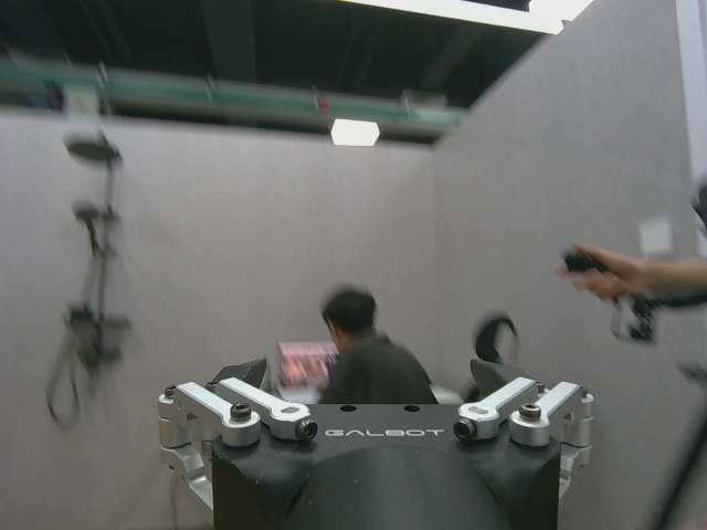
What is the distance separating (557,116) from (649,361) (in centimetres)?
92.4

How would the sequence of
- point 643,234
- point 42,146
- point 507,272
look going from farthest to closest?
point 42,146 > point 507,272 > point 643,234

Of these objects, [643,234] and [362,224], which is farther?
[362,224]

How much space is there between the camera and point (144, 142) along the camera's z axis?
7.708ft

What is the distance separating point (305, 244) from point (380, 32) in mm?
3280

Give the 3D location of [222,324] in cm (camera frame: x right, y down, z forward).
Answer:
(-67.9, 29.7, 232.4)

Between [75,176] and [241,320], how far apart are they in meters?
1.152

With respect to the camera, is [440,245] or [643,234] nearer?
[643,234]

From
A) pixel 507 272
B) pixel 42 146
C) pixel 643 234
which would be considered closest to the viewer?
pixel 643 234

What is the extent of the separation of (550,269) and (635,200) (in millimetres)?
401

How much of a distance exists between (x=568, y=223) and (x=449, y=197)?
3.211 feet

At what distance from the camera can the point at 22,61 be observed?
4.140 m

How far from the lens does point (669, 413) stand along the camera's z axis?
3.735ft

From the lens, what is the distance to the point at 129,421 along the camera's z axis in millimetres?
2169

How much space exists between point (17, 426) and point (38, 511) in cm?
41.1

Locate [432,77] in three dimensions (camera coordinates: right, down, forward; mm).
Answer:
(911, -2091, 4719)

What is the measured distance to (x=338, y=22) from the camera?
4629 millimetres

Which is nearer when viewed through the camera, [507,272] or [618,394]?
[618,394]

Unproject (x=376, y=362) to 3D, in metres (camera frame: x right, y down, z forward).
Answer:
(0.087, 0.302, 1.391)

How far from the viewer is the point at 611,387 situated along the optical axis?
1.322 metres

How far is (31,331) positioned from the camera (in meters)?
2.123

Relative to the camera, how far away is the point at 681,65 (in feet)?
3.746

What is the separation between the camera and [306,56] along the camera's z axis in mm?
5059
